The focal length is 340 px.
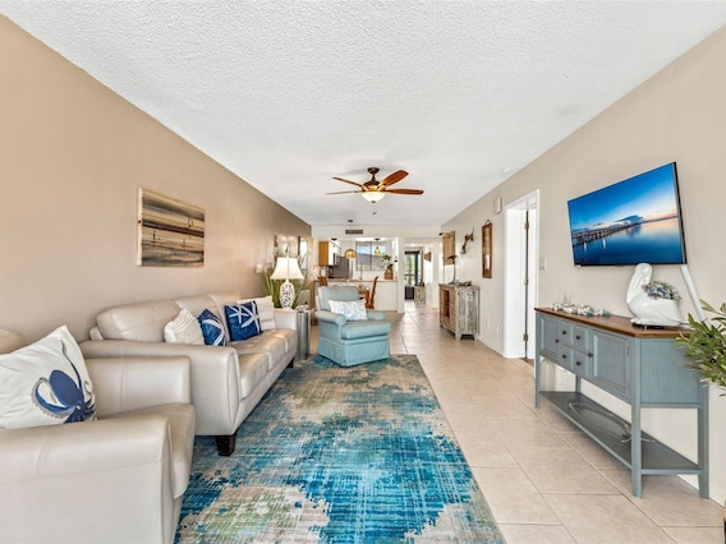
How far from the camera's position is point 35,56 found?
1.84m

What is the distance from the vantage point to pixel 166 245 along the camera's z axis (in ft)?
9.79

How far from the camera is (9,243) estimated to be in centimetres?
173

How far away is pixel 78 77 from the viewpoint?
2.11m

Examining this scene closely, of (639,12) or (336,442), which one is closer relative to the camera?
(639,12)

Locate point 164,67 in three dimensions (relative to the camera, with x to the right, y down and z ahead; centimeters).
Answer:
(-119, -124, 206)

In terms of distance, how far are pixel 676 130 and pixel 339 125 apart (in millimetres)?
2275

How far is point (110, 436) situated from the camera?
122 cm

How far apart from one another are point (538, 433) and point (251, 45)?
3.17 m

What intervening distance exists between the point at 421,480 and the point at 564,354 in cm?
141

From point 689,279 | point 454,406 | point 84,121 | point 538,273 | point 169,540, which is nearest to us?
point 169,540

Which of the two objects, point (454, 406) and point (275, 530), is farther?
point (454, 406)

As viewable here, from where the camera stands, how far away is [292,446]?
2301 millimetres

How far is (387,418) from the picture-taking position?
8.96 feet

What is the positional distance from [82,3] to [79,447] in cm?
193

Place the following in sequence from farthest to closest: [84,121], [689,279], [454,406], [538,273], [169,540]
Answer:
[538,273] → [454,406] → [84,121] → [689,279] → [169,540]

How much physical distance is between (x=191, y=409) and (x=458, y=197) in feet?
15.8

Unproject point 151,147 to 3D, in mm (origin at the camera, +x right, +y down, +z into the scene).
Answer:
(-1712, -1014, 2782)

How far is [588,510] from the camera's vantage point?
66.1 inches

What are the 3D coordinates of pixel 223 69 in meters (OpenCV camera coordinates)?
(-0.84, -1.23, 2.06)

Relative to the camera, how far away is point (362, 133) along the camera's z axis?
2.97 metres

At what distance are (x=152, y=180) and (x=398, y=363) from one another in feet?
10.8

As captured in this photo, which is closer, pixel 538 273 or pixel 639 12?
pixel 639 12
